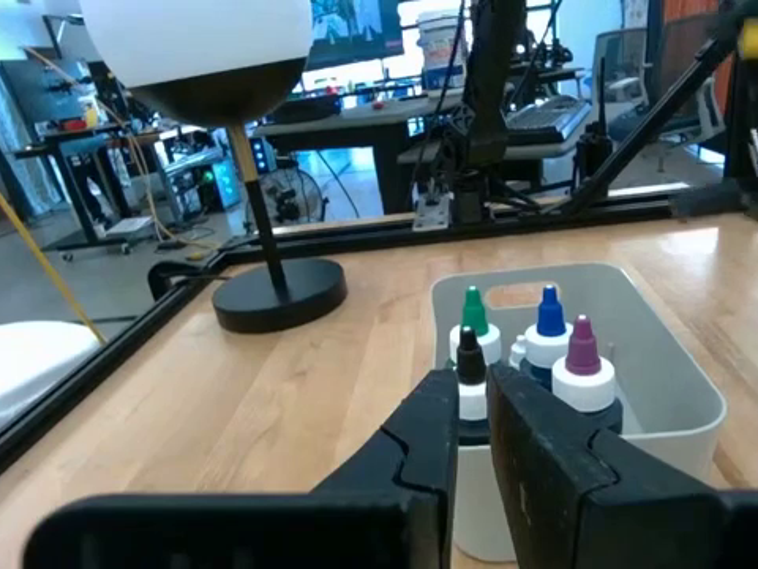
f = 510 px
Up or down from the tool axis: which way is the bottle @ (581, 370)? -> Down
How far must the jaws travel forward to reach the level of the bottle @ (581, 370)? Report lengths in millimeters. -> 107 millimetres
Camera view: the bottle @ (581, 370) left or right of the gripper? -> Right
